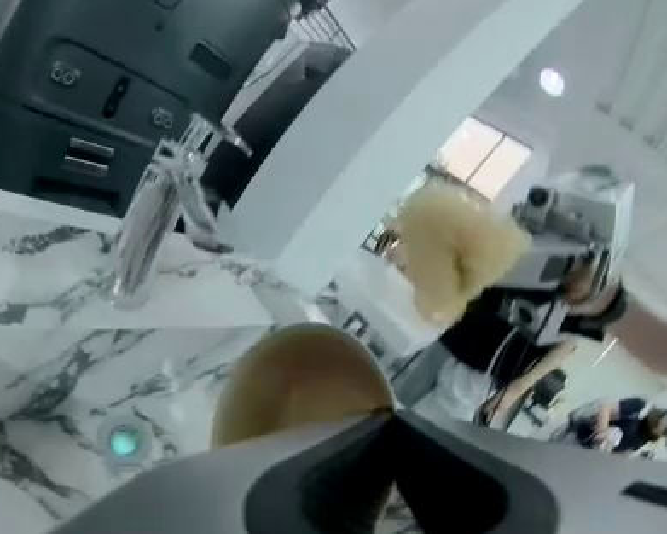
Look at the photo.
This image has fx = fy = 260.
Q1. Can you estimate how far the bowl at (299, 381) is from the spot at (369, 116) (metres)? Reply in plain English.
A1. Straight line: 0.476 m.

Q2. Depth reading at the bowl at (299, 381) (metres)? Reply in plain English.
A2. Approximately 0.133 m.

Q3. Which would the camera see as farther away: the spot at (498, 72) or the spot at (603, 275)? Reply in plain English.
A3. My answer is the spot at (498, 72).

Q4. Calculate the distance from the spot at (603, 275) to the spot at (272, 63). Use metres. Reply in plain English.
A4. It's about 1.257 m.

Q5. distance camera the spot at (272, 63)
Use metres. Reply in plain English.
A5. I'd say 0.936 m.

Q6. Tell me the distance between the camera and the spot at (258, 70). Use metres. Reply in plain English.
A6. Depth: 0.992 m.

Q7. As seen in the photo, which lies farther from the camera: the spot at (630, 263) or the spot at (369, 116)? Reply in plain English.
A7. It's the spot at (630, 263).

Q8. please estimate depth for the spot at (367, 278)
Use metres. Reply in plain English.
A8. 0.722 m.

